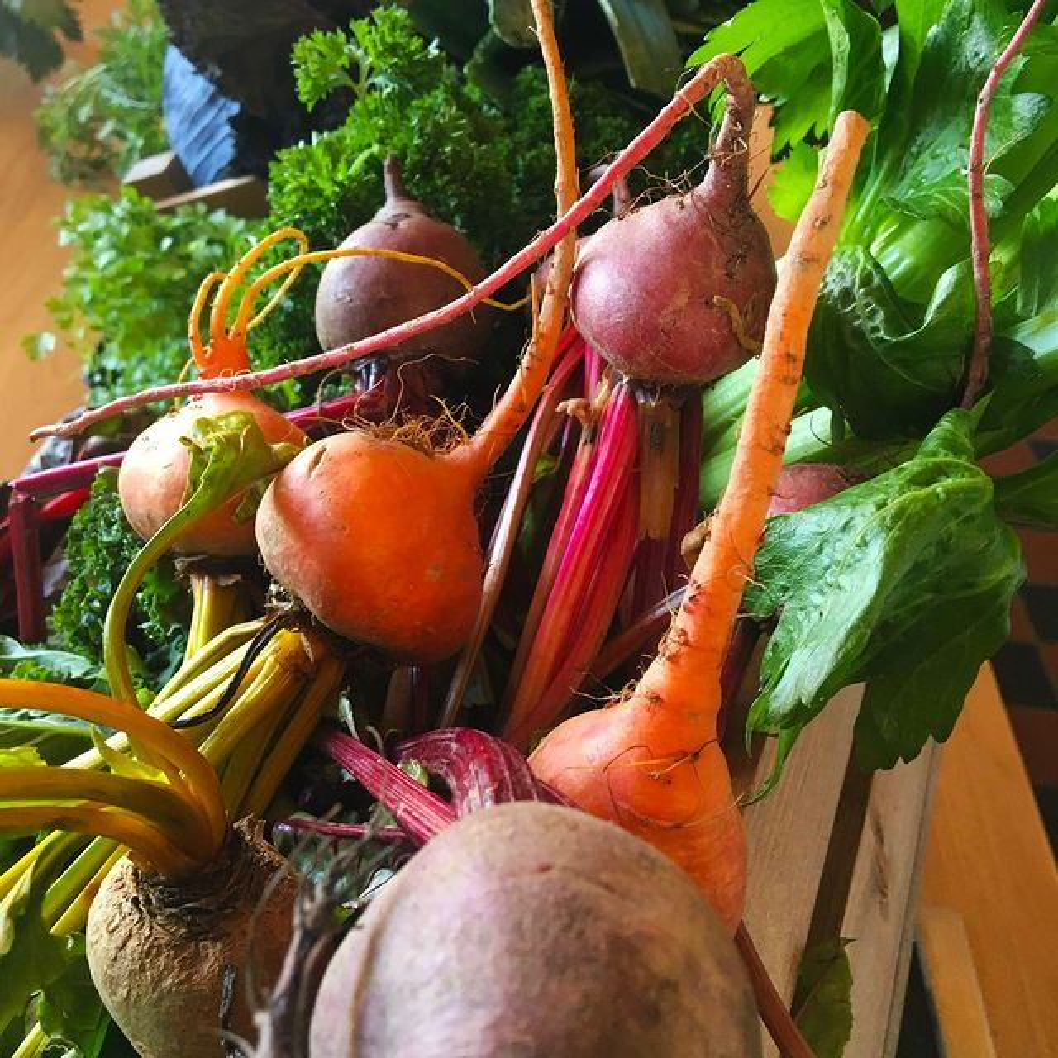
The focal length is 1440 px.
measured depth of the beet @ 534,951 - 27.7 cm
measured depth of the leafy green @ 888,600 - 36.8 cm
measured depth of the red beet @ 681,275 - 42.6 cm
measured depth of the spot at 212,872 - 36.1 cm
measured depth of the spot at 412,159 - 56.0 cm
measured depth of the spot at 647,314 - 43.1 cm
